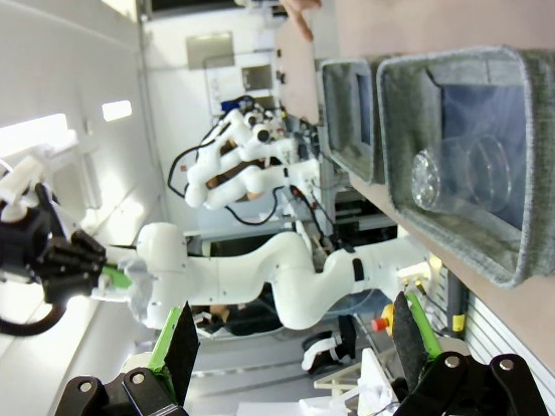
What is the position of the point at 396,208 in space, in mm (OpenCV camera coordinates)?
(175, 1, 526)

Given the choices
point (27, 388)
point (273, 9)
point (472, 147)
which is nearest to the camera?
point (472, 147)

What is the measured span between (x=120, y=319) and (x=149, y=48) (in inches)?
165.80

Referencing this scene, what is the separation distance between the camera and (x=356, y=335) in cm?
307.8

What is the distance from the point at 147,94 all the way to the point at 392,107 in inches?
223.56

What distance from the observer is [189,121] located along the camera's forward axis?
18.621 feet

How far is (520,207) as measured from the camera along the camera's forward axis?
0.349m

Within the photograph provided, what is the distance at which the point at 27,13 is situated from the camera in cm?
204.0

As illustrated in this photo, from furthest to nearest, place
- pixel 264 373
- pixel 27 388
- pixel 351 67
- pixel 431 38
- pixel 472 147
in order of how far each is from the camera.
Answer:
pixel 264 373 → pixel 27 388 → pixel 351 67 → pixel 431 38 → pixel 472 147

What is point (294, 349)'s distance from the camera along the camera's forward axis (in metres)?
3.774

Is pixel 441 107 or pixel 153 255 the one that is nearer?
pixel 441 107

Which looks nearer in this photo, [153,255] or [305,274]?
[153,255]

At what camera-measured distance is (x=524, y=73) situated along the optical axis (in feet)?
0.732

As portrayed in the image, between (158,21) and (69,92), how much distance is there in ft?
10.277

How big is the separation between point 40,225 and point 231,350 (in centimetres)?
374.8

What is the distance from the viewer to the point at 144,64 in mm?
5350

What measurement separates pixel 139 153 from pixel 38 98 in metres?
2.456

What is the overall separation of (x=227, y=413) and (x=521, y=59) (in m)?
3.533

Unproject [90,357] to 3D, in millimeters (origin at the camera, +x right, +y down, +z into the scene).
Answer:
(-1488, 1191, 2531)

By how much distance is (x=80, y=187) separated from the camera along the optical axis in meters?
2.866

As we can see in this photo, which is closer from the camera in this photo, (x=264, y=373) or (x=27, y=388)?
(x=27, y=388)

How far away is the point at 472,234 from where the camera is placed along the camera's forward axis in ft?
1.352

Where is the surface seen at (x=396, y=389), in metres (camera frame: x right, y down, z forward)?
(0.328, 0.497, 0.897)
